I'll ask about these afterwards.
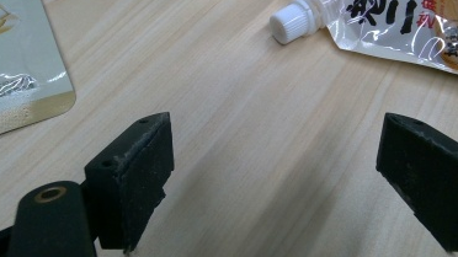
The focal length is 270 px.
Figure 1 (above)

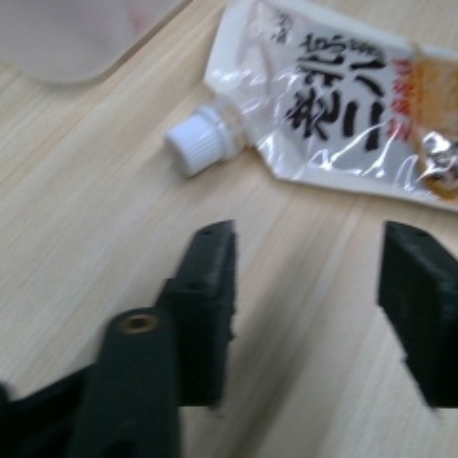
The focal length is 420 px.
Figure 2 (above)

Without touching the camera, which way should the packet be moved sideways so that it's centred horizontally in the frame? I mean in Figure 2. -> left
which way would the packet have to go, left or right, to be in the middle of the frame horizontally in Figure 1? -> right
